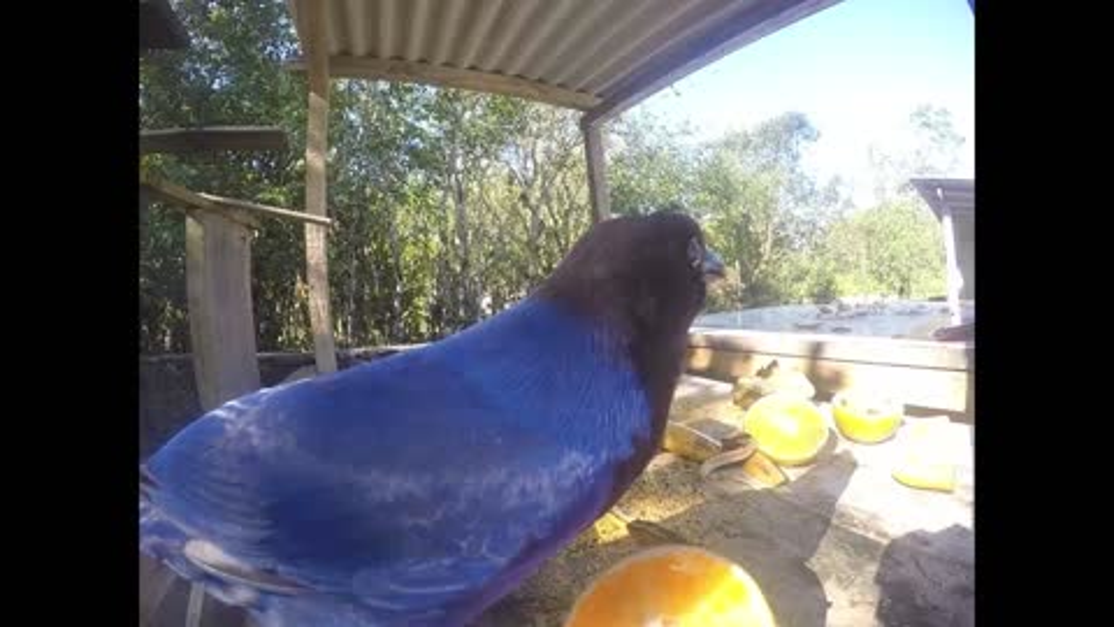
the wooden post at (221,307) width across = 0.12 m.
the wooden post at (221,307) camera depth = 1.70 m.
